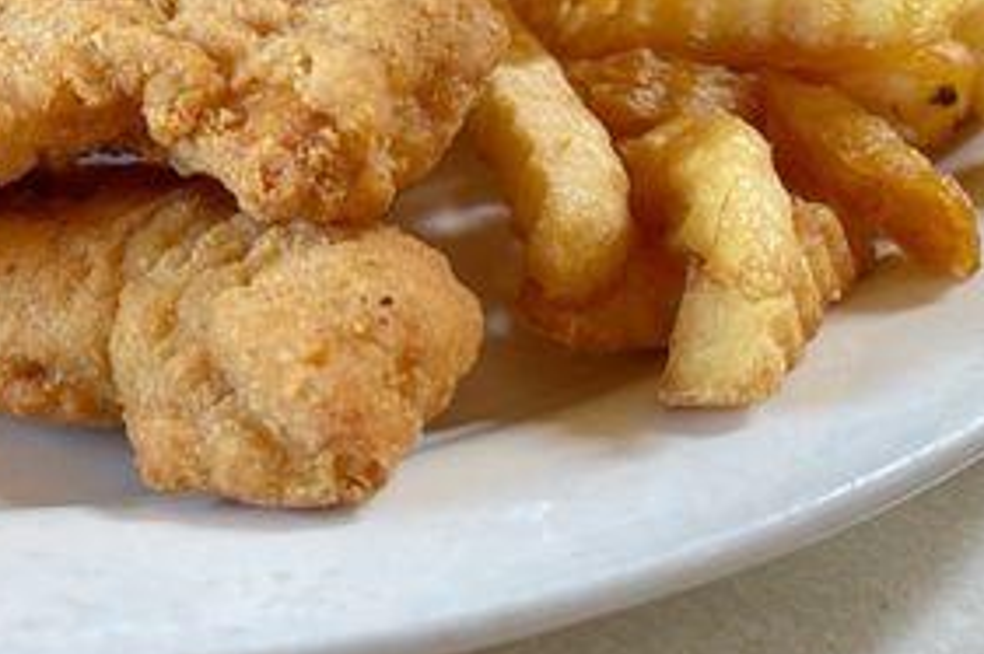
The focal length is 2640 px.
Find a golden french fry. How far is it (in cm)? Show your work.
Position in the image: (758, 12)
Edge pixels: (527, 19), (961, 8)
Size in the image = sqrt((961 - 527)**2 + (19 - 8)**2) = 434 px
Physical size ~ 6.1 cm
Distance from the camera = focal length * physical size / size in the image = 2640 * 6.1 / 434 = 37.1 cm
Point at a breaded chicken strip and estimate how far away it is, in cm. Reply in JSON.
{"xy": [131, 330], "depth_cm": 32.5}
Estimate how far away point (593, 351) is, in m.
0.35
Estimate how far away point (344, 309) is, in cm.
31.4
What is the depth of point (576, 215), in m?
0.34
